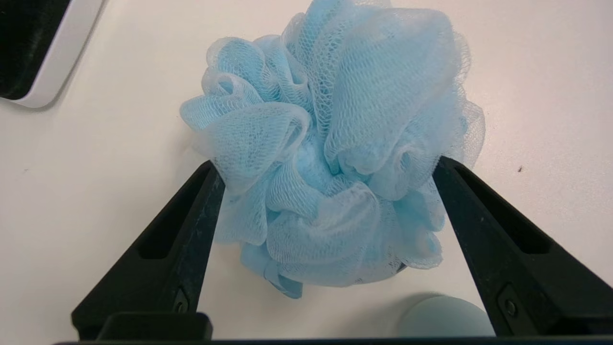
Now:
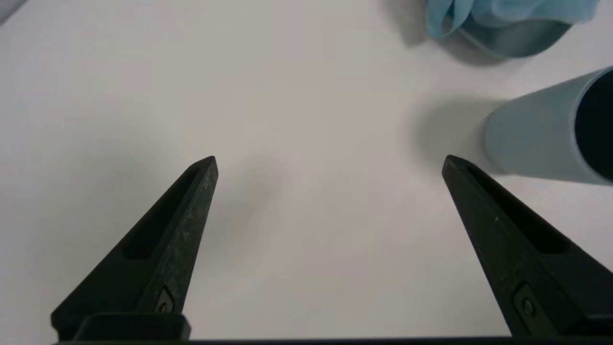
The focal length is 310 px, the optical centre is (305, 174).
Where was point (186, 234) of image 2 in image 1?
on the gripper
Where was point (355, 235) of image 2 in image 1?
out of view
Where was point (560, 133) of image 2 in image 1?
out of view
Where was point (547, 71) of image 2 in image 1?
[439, 236]
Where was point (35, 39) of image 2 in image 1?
out of view
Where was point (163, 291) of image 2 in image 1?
on the gripper
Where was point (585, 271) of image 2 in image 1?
on the gripper
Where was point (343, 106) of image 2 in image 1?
out of view
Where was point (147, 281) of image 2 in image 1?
on the gripper
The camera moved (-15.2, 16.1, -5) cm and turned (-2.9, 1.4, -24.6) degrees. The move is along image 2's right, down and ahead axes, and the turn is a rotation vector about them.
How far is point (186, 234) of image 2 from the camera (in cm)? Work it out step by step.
Match in image 1: it moves with the camera, so can't triangulate
Depth ≈ 9.0 cm
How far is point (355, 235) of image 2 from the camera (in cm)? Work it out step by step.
Match in image 1: out of view, so can't triangulate
Depth ≈ 28.6 cm
